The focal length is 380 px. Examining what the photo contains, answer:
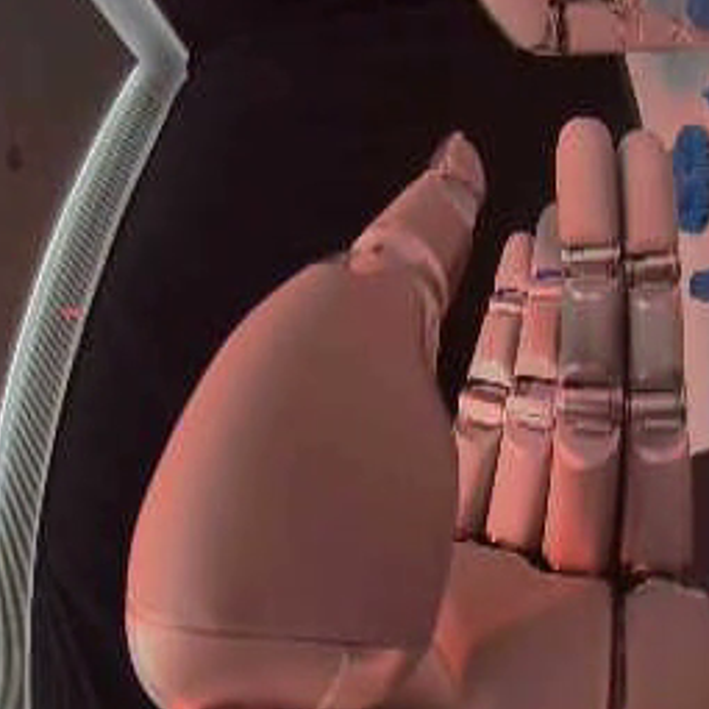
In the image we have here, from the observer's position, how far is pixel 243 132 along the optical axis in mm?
1051

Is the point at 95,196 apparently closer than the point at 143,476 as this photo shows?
No

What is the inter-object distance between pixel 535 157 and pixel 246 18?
4.273ft

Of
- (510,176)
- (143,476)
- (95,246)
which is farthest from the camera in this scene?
(95,246)

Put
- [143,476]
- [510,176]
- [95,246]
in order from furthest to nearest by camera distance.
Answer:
[95,246] > [143,476] > [510,176]

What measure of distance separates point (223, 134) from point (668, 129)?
1.19 metres

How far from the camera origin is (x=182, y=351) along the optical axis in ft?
2.99

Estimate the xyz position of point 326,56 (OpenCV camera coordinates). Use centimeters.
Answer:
(-10.3, -69.9, 98.5)

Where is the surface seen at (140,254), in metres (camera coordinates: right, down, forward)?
(-0.703, -0.246, 1.120)

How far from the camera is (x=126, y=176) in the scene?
1.27m

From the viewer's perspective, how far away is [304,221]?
32.97 inches

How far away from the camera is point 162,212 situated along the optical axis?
1.12m

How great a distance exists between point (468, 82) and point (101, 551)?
1364mm

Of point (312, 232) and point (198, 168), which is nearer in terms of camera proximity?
point (312, 232)

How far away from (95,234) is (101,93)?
0.50 metres

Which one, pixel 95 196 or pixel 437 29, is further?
pixel 95 196

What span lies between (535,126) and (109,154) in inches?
57.85

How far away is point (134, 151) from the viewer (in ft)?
4.26

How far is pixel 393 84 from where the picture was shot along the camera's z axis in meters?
0.84

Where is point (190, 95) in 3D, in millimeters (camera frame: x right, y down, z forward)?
(-677, -798, 1300)

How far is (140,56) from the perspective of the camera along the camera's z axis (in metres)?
1.34

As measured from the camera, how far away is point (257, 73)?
3.683 feet

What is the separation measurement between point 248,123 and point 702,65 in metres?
1.14
